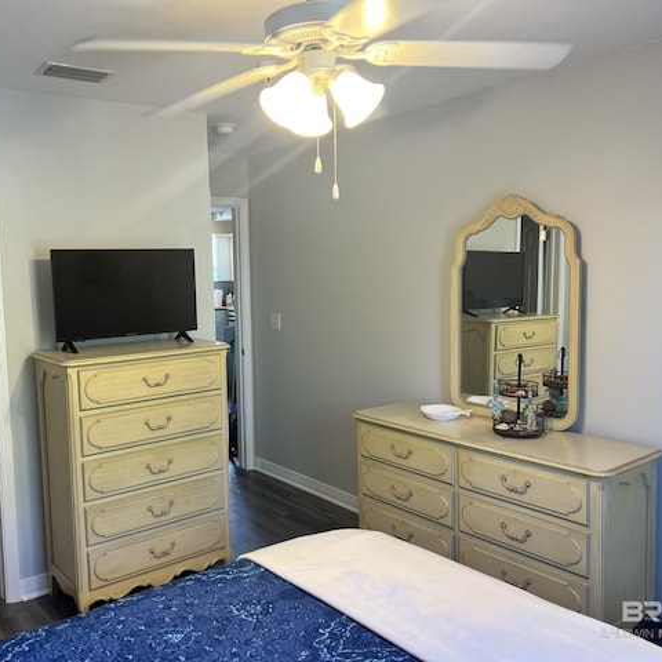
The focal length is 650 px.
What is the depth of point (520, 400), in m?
2.913
